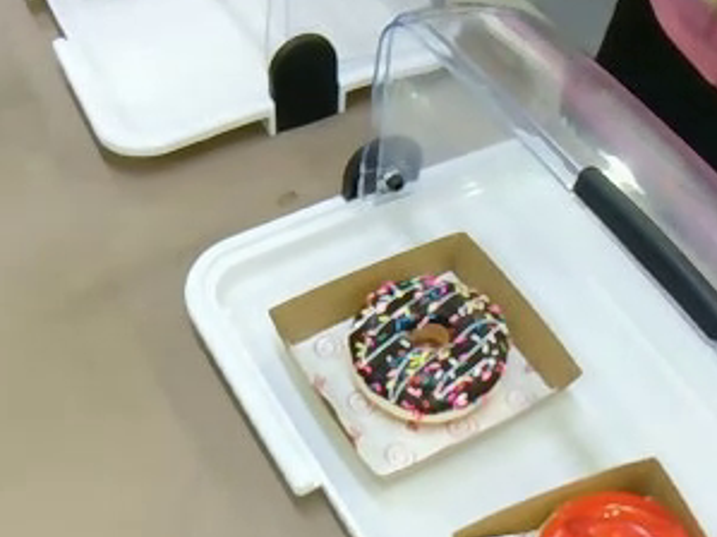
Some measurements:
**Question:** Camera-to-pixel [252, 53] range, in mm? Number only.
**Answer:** 723

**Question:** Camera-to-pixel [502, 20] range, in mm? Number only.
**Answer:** 461

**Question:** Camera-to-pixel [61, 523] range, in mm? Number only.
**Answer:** 456

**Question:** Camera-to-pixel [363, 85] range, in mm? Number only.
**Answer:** 679

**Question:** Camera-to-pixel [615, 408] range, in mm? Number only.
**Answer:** 510

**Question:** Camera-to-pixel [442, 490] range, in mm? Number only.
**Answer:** 468

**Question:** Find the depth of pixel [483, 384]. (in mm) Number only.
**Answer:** 481

